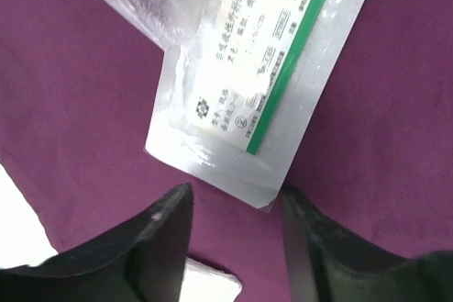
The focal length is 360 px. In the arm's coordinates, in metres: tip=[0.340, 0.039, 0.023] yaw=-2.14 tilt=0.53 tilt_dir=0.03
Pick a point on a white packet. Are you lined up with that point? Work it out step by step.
White packet: at (241, 83)
Going straight down, the gripper lands at: (235, 192)
Error right in the picture: about 0.004 m
Error up in the picture: about 0.046 m
Picture right, in the arm's axes = (cos(yaw), sin(yaw)) = (cos(-2.14), sin(-2.14)) = (-0.539, -0.842)
Picture up, in the arm's axes = (-sin(yaw), cos(yaw)) = (0.842, -0.539)
Move = error right * picture right + error up * picture up = 0.004 * (-0.539, -0.842) + 0.046 * (0.842, -0.539) = (0.037, -0.028) m
New position = tip + move = (0.340, 0.039) + (0.037, -0.028) = (0.377, 0.011) m
Distance to move = sqrt(0.037^2 + (-0.028)^2) = 0.046 m
Lined up (within 0.02 m)? 0.046 >= 0.02, so no
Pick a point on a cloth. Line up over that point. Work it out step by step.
Cloth: at (418, 154)
Going straight down, the gripper lands at: (235, 192)
Error right in the picture: about 0.066 m
Error up in the picture: about 0.025 m
Picture right, in the arm's axes = (cos(yaw), sin(yaw)) = (cos(-2.14), sin(-2.14)) = (-0.539, -0.842)
Picture up, in the arm's axes = (-sin(yaw), cos(yaw)) = (0.842, -0.539)
Move = error right * picture right + error up * picture up = 0.066 * (-0.539, -0.842) + 0.025 * (0.842, -0.539) = (-0.015, -0.069) m
New position = tip + move = (0.340, 0.039) + (-0.015, -0.069) = (0.325, -0.030) m
Distance to move = sqrt((-0.015)^2 + (-0.069)^2) = 0.071 m
Lined up to begin with (within 0.02 m)? 0.071 >= 0.02, so no
